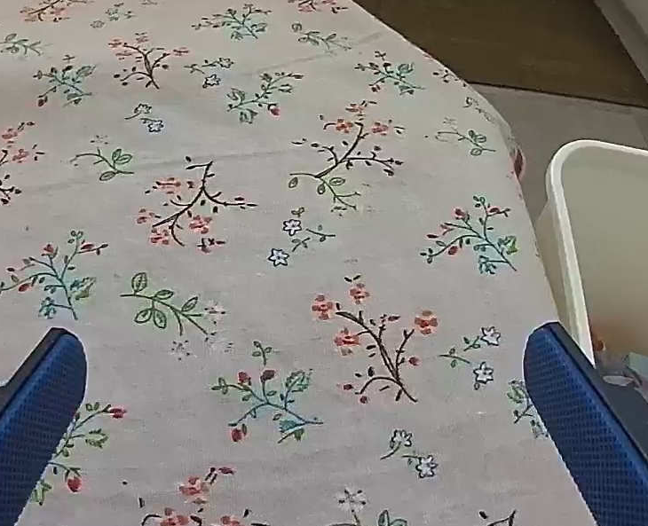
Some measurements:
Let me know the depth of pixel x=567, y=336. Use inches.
4.0 in

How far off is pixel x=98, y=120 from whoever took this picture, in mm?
279 mm

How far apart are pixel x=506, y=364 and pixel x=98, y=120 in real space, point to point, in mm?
245 mm

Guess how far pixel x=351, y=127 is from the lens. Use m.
0.296 m

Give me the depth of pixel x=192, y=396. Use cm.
20.9 cm

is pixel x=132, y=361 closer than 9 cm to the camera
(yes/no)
No

